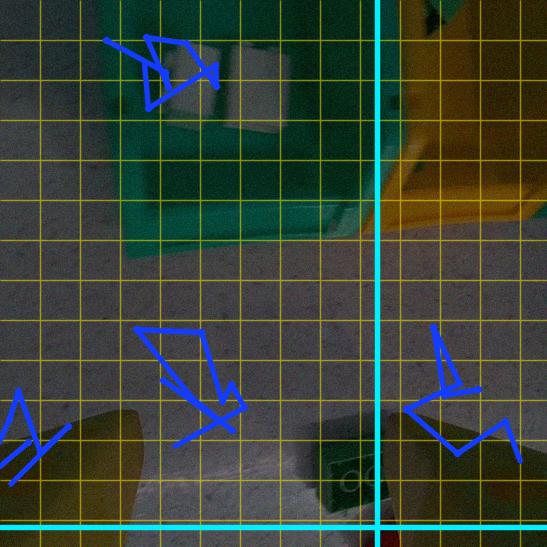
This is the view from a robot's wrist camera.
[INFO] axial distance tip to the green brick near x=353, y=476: 11 centimetres
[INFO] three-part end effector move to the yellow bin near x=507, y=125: 15 centimetres to the right, 3 centimetres up and 22 centimetres forward
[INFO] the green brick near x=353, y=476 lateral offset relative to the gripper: 5 centimetres to the right
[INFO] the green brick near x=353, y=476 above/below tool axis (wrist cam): 15 centimetres down
